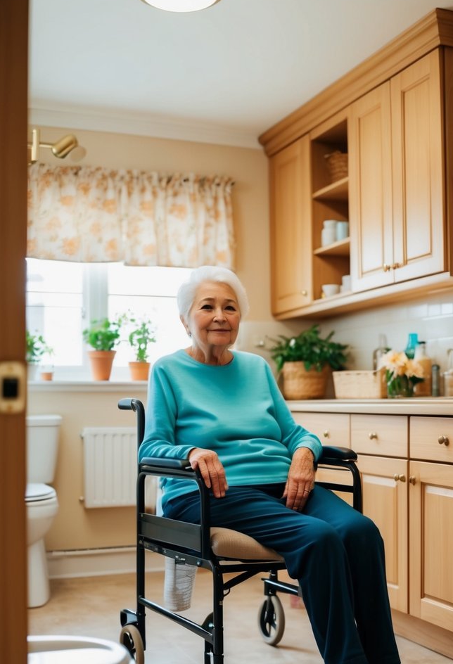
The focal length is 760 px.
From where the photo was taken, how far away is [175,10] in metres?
2.96

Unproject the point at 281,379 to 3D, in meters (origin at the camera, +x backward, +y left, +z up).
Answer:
(-4.25, -0.31, -0.27)

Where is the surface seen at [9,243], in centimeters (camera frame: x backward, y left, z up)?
(-107, 30, 12)

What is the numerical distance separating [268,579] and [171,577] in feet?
1.49

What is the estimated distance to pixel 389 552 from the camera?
2.80 metres

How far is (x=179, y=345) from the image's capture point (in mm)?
4302

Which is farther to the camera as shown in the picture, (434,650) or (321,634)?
(434,650)

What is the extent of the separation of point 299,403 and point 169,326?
3.32 ft

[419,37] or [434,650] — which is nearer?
[434,650]

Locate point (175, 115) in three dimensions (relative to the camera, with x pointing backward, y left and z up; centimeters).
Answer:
(-414, 27, 117)

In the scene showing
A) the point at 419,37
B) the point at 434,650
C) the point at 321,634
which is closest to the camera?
the point at 321,634

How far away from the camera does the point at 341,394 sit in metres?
3.76

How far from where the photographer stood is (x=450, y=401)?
2624 millimetres

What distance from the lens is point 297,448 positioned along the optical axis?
2.36 metres

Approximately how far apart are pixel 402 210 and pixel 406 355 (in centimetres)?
64

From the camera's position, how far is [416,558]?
2640mm

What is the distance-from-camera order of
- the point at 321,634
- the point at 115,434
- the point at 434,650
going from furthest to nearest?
the point at 115,434 → the point at 434,650 → the point at 321,634

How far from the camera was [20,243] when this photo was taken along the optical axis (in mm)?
1082

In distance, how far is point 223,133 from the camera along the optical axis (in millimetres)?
4352

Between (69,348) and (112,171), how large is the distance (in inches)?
38.1

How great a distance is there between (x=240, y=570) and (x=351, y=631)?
36 cm

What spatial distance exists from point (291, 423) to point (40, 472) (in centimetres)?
160

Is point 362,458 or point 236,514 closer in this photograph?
point 236,514
